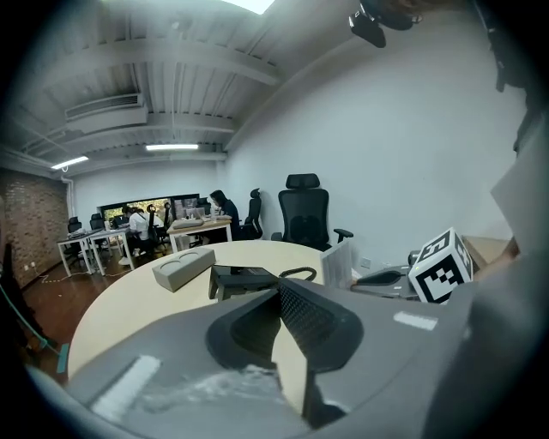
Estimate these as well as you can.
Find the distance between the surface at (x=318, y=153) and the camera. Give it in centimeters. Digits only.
126

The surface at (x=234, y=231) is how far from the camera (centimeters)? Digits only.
184

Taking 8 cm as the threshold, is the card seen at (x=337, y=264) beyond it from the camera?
Yes.

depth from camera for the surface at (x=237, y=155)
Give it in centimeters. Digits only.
296

